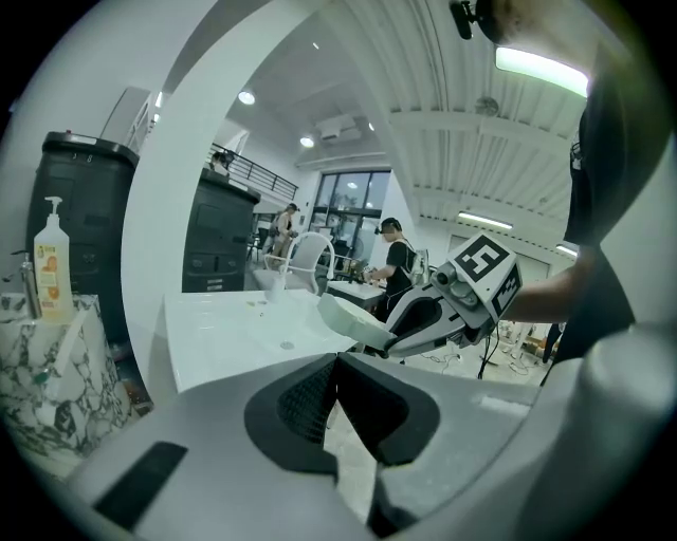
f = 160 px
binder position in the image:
no binder visible
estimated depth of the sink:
41 cm
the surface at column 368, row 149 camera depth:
470 cm
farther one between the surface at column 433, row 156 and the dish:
the surface at column 433, row 156
